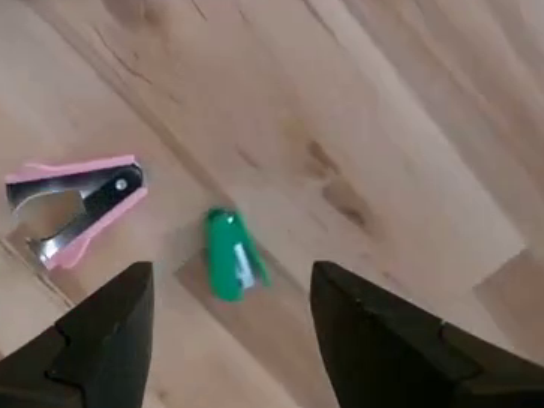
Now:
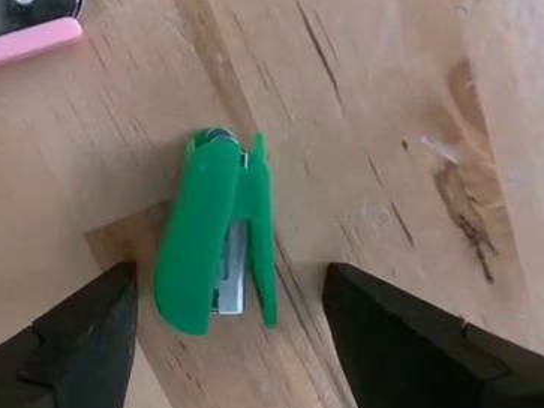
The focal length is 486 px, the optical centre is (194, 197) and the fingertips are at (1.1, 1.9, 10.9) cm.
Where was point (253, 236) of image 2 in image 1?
[247, 249]
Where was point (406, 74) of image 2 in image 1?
[289, 155]
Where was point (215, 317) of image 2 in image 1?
[243, 290]
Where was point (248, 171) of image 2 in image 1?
[233, 221]
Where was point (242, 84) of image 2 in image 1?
[219, 184]
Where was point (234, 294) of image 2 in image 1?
[248, 277]
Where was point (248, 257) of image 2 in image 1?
[248, 258]
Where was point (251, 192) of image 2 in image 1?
[239, 231]
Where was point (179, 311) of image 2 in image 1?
[227, 293]
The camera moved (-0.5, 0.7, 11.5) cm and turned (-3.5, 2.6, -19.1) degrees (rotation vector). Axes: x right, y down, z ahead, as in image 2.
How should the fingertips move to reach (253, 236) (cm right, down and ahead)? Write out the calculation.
Same point in image 1: (247, 249)
Lens distortion: small
Corrected for the turn = (247, 249) rotated by (3.5, -2.6, 19.1) degrees = (210, 230)
Parallax in x = 210 − 253 = -43 px
Pixels from centre = 210 − 194 = 16 px
Depth = (focal length × move right − pixels from centre × move ahead) / parallax = (486 × (-0.5) − 16 × 11.5) / (-43) = (-243 − 184) / (-43) = -427 / (-43) = 9.9 cm
Right of the camera = (x − centre x) × depth / focal length = (253 − 194) × 9.9 / 486 = 1.2 cm
Down from the camera = (y − centre y) × depth / focal length = (236 − 197) × 9.9 / 486 = 0.8 cm
Offset = (right, down, depth) − fingertips = (1.2, 0.8, 9.9) − (1.1, 1.9, 10.9) = (0.1, -1.1, -1.0) cm
Is that point where the fingertips would close? maybe
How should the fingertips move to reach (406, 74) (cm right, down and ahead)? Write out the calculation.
Same point in image 1: (289, 155)
Lens distortion: small
Corrected for the turn = (289, 155) rotated by (3.5, -2.6, 19.1) degrees = (280, 156)
Parallax in x = 280 − 406 = -126 px
Pixels from centre = 280 − 194 = 86 px
Depth = (focal length × move right − pixels from centre × move ahead) / parallax = (486 × (-0.5) − 86 × 11.5) / (-126) = (-243 − 989) / (-126) = -1232 / (-126) = 9.8 cm
Right of the camera = (x − centre x) × depth / focal length = (406 − 194) × 9.8 / 486 = 4.3 cm
Down from the camera = (y − centre y) × depth / focal length = (74 − 197) × 9.8 / 486 = -2.5 cm
Offset = (right, down, depth) − fingertips = (4.3, -2.5, 9.8) − (1.1, 1.9, 10.9) = (3.2, -4.4, -1.1) cm
Is that point where the fingertips would close? no
